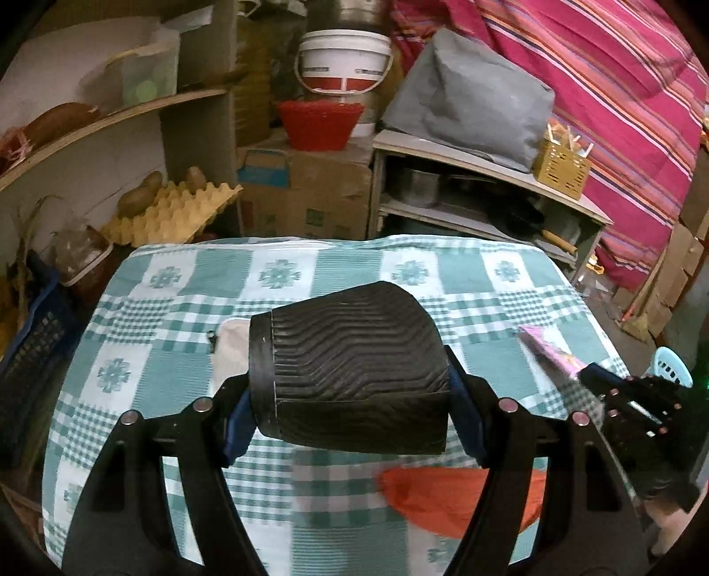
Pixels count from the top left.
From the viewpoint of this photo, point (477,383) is 8.4 centimetres away.
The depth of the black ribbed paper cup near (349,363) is 9.0 centimetres.
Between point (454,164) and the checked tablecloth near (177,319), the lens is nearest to the checked tablecloth near (177,319).
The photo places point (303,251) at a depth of 33.4 centimetres.
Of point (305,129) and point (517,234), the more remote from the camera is point (517,234).
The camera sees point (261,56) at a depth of 56.2 centimetres.
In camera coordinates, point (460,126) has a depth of 64.5 centimetres.
